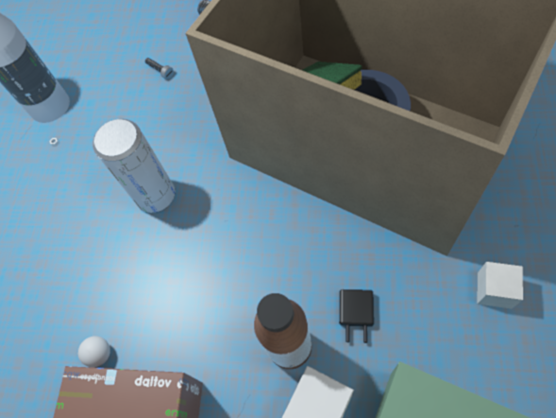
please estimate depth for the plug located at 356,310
roughly 548 millimeters

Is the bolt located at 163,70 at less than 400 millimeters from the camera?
no

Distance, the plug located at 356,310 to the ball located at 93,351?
roughly 286 millimeters

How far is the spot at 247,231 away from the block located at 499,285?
roughly 290 millimeters

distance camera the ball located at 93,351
roughly 540 millimeters

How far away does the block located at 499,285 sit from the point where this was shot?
roughly 522 millimeters

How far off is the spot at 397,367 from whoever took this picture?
roughly 455 millimeters

